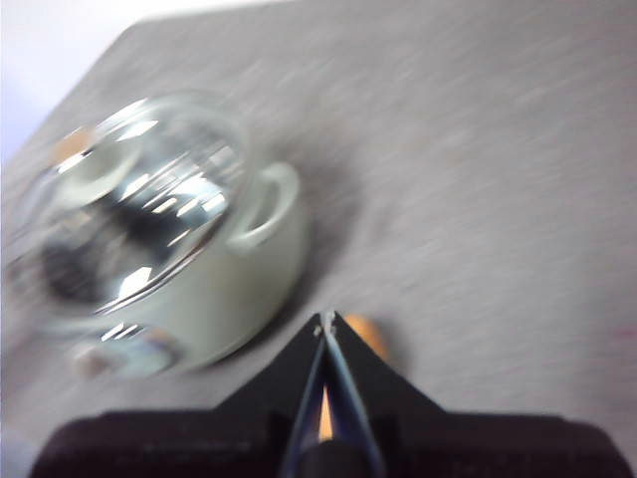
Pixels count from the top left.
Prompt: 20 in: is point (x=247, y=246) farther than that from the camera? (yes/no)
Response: no

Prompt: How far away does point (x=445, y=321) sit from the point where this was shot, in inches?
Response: 14.4 in or so.

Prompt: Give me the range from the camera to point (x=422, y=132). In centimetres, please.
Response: Looks like 49.1 cm.

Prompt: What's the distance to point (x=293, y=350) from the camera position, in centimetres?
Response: I'd estimate 10.4 cm.

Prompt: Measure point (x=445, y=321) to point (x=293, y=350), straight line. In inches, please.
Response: About 11.3 in apart.

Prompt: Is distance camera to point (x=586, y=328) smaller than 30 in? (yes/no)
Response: yes

